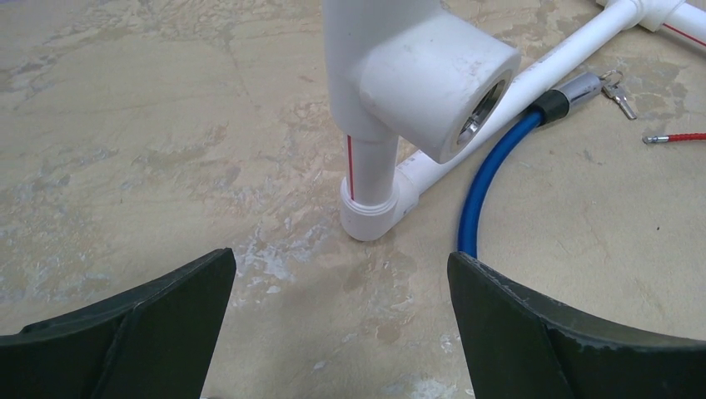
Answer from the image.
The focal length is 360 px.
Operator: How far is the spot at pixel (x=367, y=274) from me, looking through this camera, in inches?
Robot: 9.0 in
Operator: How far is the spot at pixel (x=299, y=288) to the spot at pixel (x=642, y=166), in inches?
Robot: 10.8 in
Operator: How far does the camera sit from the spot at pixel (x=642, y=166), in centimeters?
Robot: 27.4 cm
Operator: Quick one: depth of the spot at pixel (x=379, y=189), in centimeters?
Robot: 17.8 cm
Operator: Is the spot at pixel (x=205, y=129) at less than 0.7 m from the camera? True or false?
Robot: true
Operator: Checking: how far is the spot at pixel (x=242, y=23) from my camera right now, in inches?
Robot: 13.7 in
